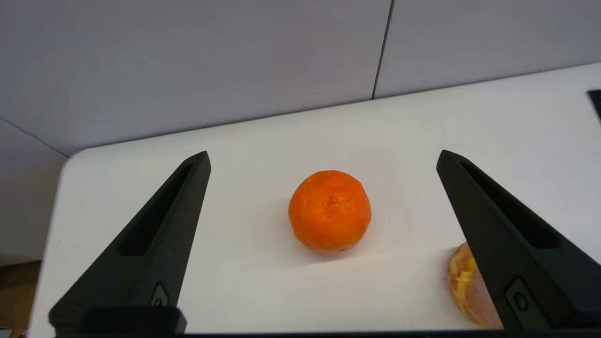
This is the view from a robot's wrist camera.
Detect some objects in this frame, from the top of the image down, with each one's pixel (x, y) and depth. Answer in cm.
- orange fruit: [330, 211], 25.3 cm
- black object: [539, 283], 6.9 cm
- round yellow-brown object: [469, 290], 24.9 cm

